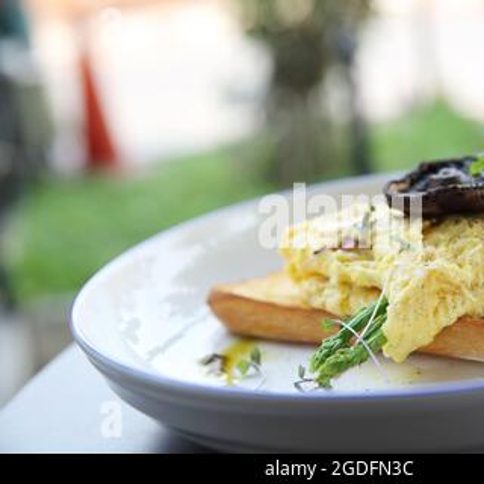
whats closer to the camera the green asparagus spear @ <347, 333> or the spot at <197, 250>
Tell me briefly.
The green asparagus spear @ <347, 333> is nearer.

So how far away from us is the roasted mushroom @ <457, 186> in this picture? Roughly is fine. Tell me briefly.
The camera is 52 centimeters from the roasted mushroom @ <457, 186>.

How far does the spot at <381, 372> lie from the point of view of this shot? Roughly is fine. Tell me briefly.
It's 49 centimeters away.

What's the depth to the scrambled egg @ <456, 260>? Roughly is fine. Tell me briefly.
50 centimeters from the camera.

